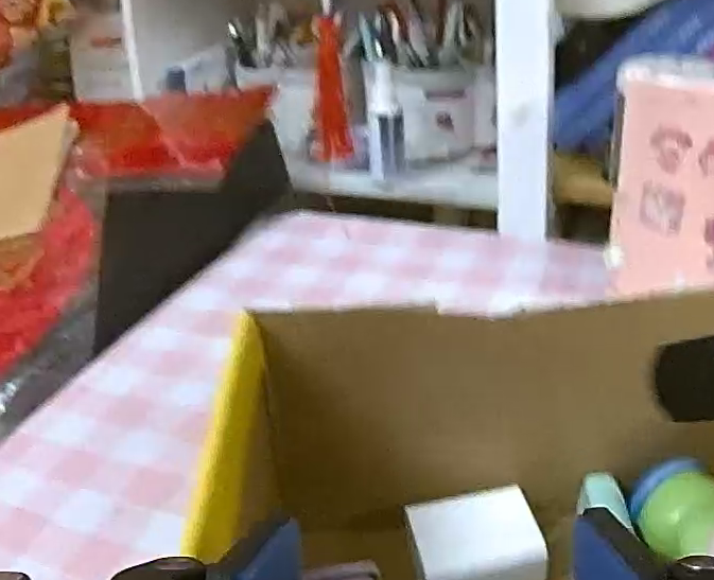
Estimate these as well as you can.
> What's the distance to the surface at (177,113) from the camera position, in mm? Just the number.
713
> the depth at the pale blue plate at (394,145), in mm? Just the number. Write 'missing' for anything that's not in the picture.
missing
